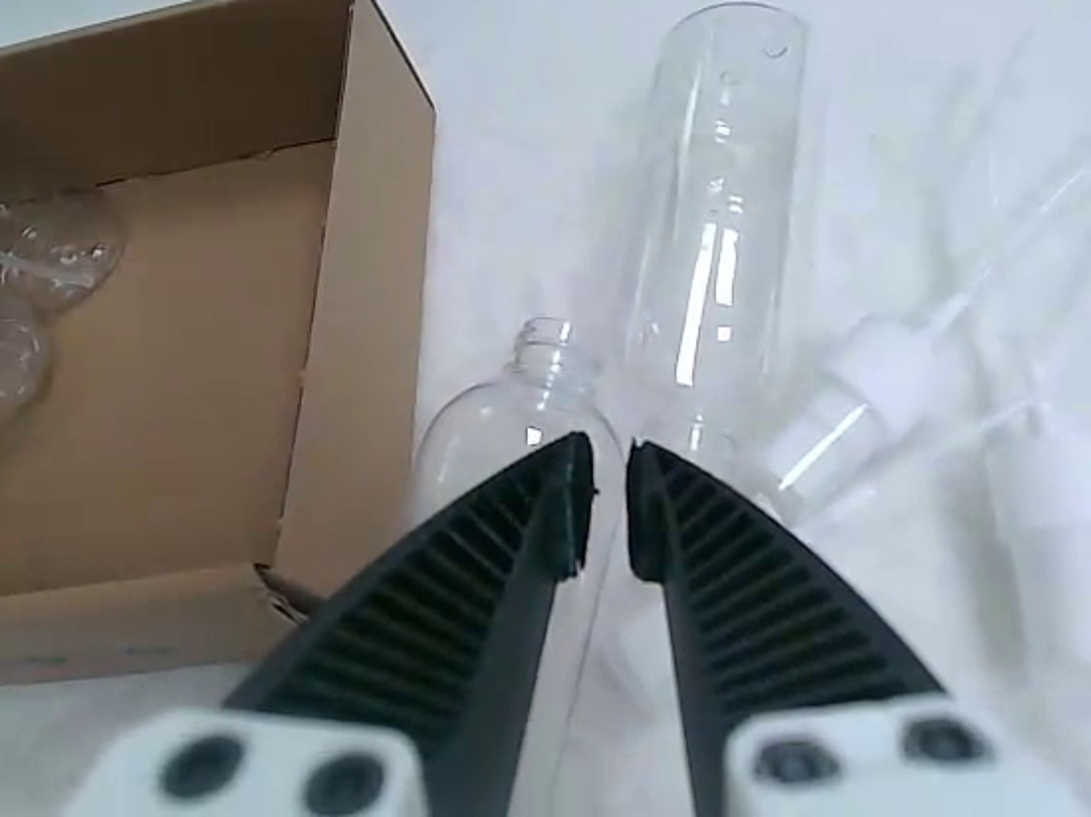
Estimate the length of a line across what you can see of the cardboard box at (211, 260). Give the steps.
Physical size ≈ 15.5 cm
Endpoints: (211, 0), (211, 661)
Size in the image = 661 − 0 = 661 px
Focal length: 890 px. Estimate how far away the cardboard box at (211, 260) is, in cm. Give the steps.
Distance from the camera = focal length × physical size / size in the image = 890 × 15.5 / 661 = 20.9 cm
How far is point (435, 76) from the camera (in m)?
0.274
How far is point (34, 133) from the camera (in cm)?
25.3
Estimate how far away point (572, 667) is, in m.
0.181
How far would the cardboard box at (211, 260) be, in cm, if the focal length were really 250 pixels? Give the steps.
Distance from the camera = focal length × physical size / size in the image = 250 × 15.5 / 661 = 5.9 cm
